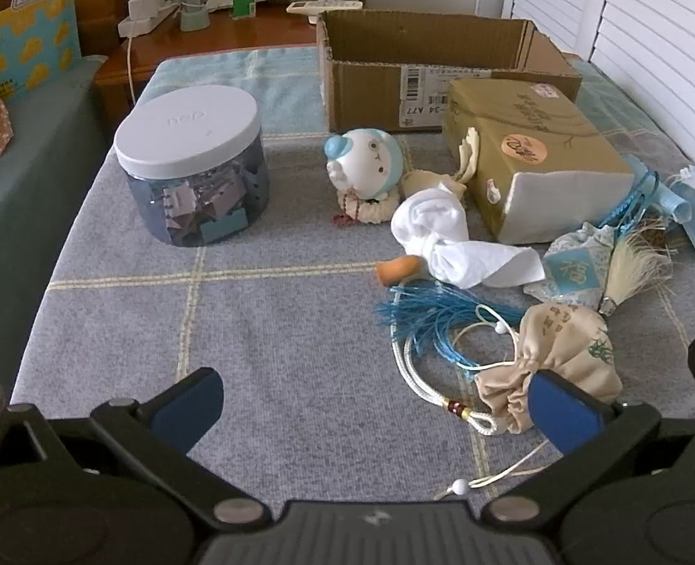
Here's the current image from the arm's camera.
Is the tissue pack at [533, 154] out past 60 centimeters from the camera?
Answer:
no
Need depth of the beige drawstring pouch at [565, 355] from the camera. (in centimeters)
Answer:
~20.7 centimeters
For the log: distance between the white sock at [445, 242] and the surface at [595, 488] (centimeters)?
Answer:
~20.6 centimeters
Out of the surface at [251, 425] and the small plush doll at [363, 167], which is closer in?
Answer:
the surface at [251, 425]
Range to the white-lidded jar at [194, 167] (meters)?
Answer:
~0.255 meters
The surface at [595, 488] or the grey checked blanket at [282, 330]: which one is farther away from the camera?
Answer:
the grey checked blanket at [282, 330]
